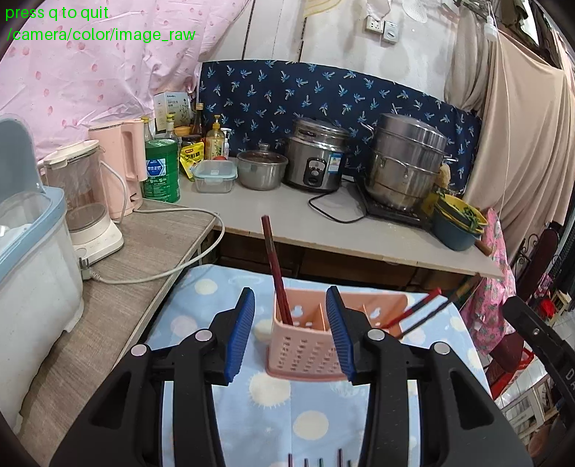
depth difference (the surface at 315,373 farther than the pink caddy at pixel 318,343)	47 millimetres
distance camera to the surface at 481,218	627 millimetres
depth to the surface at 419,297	481 millimetres
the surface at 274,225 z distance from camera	608 millimetres
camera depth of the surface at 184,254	412 millimetres
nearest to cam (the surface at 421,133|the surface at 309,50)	the surface at 421,133
